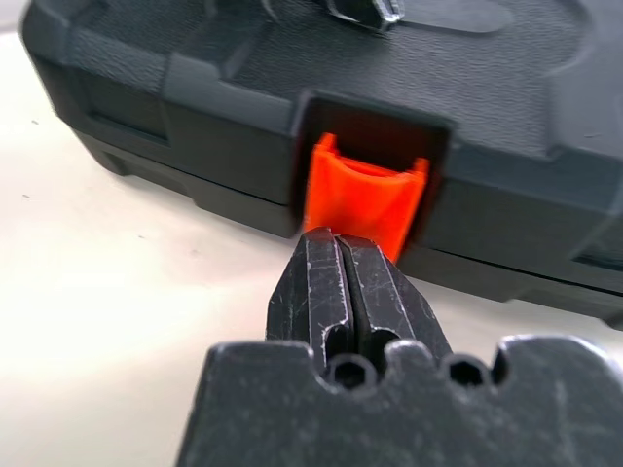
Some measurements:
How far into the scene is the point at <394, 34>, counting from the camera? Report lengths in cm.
10.8 centimeters
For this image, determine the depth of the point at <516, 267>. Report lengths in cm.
10.3 centimeters
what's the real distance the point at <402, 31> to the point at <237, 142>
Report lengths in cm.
5.7 centimeters
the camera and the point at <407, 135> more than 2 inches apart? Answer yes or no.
yes
